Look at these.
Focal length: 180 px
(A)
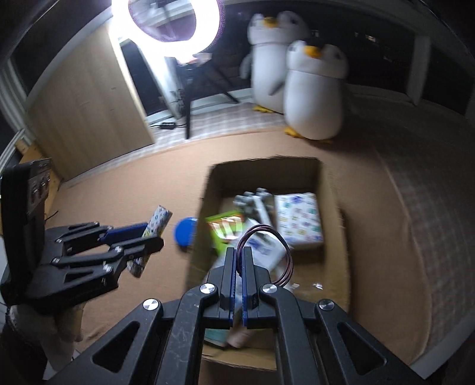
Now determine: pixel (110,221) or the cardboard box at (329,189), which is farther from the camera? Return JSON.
{"answer": "pixel (110,221)"}
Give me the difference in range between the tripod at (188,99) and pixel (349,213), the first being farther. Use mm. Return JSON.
{"answer_mm": 128}
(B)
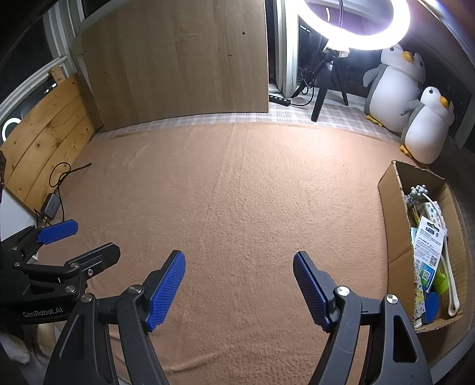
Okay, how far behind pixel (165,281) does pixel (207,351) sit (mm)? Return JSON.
{"answer_mm": 86}
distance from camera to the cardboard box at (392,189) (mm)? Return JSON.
{"answer_mm": 207}
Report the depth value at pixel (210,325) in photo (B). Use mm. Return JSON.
{"answer_mm": 184}
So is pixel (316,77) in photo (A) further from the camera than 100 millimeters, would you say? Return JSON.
{"answer": true}
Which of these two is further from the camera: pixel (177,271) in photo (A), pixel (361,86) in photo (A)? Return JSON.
{"answer": "pixel (361,86) in photo (A)"}
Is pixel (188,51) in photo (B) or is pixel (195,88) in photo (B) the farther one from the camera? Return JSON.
{"answer": "pixel (195,88) in photo (B)"}
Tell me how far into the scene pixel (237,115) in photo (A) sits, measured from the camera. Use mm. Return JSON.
{"answer_mm": 448}
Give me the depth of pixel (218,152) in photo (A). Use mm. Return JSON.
{"answer_mm": 376}
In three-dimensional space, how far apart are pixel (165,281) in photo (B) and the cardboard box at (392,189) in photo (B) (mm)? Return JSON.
{"answer_mm": 306}
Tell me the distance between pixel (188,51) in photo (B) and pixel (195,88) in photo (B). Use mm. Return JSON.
{"answer_mm": 103}
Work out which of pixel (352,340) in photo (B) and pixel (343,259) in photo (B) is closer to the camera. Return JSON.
{"answer": "pixel (352,340) in photo (B)"}
